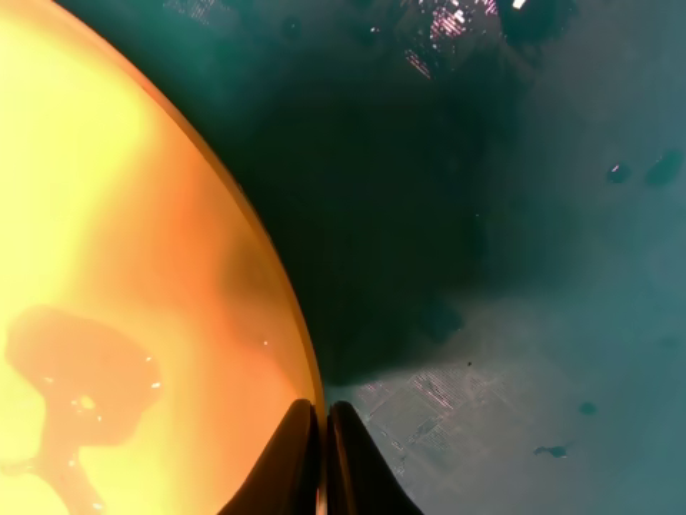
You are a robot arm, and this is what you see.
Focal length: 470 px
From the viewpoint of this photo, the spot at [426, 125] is 3.5 in away.
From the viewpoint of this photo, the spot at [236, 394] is 4.3 in away.
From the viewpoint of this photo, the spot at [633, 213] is 3.5 in away.
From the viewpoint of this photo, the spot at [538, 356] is 3.9 in away.
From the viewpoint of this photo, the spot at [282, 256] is 3.9 in away.
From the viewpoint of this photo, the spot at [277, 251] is 3.9 in away.
